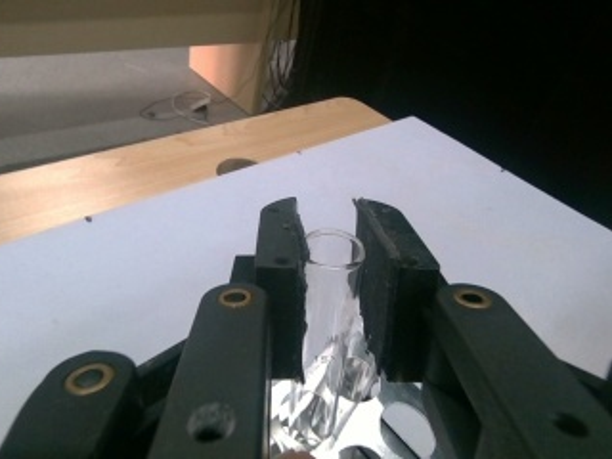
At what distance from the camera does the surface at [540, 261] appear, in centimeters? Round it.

35 centimeters

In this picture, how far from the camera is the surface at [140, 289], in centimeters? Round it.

24 centimeters

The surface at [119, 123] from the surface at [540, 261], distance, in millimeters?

1637 millimeters

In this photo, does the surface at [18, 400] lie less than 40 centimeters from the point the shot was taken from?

yes

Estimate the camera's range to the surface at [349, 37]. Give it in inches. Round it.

50 inches

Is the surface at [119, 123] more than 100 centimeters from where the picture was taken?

yes

